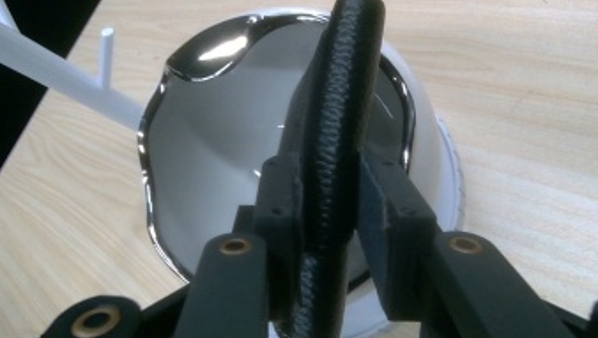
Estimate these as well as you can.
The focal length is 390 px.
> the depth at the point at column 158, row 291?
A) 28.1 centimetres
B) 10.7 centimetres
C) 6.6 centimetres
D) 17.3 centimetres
A
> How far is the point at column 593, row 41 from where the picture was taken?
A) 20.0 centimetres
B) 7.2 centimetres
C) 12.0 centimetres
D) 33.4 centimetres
A
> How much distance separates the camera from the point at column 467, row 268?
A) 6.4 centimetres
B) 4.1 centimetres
A
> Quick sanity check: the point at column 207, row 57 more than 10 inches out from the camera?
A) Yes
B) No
B
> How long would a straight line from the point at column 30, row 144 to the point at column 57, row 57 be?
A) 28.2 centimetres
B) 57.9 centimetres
A
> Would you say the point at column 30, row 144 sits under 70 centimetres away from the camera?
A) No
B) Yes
B
